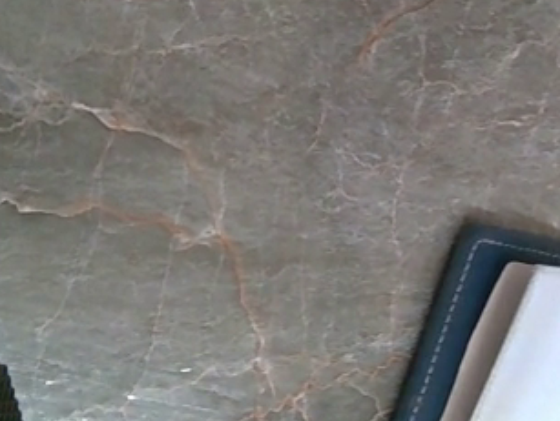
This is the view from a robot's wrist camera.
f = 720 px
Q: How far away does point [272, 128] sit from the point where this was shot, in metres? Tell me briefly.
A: Seen from the camera, point [272, 128] lies at a depth of 0.158 metres.
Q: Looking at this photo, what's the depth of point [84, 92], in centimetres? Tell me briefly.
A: Point [84, 92] is at a depth of 13.8 centimetres.
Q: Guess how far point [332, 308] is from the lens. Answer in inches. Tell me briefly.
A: Along the camera's viewing axis, point [332, 308] is 7.1 inches out.
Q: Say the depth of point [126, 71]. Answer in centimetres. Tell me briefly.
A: In this image, the depth of point [126, 71] is roughly 14.0 centimetres.
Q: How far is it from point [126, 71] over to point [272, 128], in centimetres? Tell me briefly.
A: A string stretched from point [126, 71] to point [272, 128] would measure 3.4 centimetres.
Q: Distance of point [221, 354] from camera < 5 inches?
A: No.
